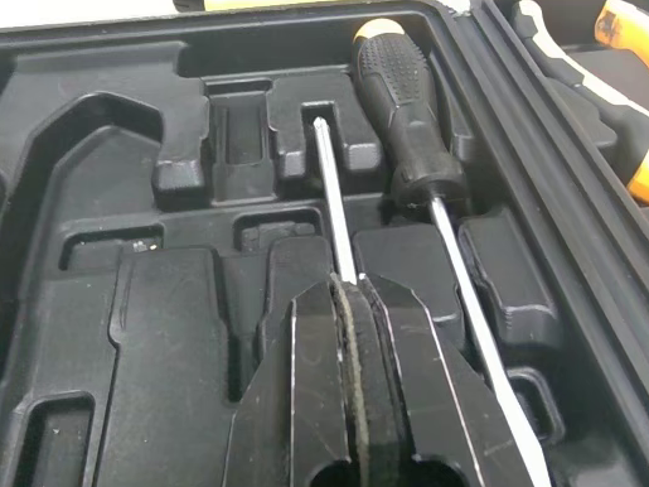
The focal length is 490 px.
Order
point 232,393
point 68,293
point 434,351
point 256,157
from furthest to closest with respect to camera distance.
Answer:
1. point 256,157
2. point 68,293
3. point 232,393
4. point 434,351

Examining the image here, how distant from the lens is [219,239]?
0.137 m

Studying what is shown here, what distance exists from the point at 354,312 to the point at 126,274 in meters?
0.062

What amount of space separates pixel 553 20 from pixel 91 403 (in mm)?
202

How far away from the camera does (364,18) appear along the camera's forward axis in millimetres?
185

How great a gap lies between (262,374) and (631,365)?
70mm

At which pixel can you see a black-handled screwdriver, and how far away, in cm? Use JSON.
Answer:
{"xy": [402, 101], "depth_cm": 15.2}

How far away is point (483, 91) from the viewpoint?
0.481 ft

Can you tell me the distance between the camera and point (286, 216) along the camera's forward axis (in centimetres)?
14.3

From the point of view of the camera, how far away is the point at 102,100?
161 millimetres

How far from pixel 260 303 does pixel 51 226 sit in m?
0.068

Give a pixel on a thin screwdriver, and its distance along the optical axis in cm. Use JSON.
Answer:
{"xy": [333, 194], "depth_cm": 13.8}

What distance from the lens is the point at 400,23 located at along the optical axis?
0.608ft

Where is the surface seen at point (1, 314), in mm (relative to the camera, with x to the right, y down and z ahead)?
(-77, 17, 116)

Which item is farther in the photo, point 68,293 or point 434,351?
point 68,293

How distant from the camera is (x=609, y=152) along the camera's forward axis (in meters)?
0.134

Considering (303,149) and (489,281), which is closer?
(489,281)

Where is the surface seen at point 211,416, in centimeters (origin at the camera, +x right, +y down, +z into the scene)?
(-2.3, 3.4, 9.7)

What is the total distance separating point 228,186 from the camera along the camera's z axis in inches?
5.83
